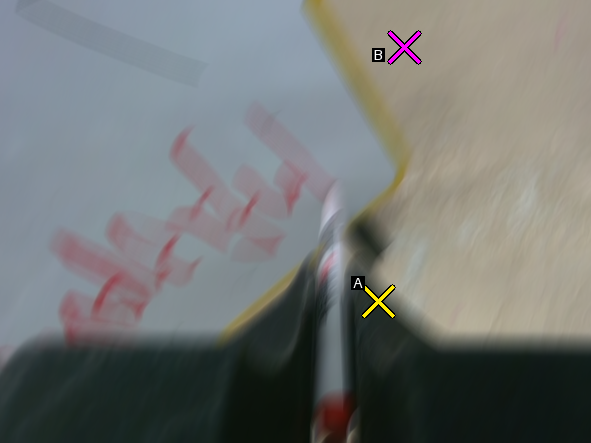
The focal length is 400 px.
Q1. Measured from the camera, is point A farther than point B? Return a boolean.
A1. False

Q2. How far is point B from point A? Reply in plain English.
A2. It comes to 22.4 cm.

